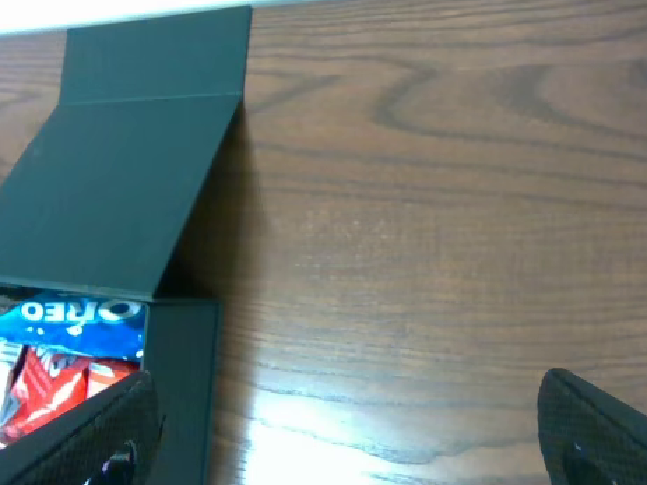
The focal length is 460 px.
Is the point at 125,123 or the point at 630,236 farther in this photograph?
the point at 125,123

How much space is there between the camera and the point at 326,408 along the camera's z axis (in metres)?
0.325

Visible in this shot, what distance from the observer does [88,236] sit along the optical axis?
0.331 m

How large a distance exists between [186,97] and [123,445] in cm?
35.3

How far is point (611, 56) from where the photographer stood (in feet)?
0.921

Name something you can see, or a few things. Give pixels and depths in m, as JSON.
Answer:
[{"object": "open box", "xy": [186, 396], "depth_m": 0.325}]

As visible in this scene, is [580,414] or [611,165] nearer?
[580,414]

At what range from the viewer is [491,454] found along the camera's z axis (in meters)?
0.285

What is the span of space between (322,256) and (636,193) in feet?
0.686

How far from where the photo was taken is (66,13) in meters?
0.452

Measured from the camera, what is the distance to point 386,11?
0.337 m

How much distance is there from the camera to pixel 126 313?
320 millimetres

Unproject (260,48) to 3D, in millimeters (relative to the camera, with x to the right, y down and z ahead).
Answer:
(-51, -159, 371)

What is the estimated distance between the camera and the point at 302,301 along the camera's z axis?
0.339 meters

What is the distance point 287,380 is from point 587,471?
282 mm

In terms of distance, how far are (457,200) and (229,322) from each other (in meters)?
0.195

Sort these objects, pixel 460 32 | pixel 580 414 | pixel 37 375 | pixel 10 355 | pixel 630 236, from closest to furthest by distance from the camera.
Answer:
pixel 580 414 → pixel 630 236 → pixel 460 32 → pixel 37 375 → pixel 10 355

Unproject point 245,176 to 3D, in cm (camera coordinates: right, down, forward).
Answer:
(-6.2, -5.2, 36.5)
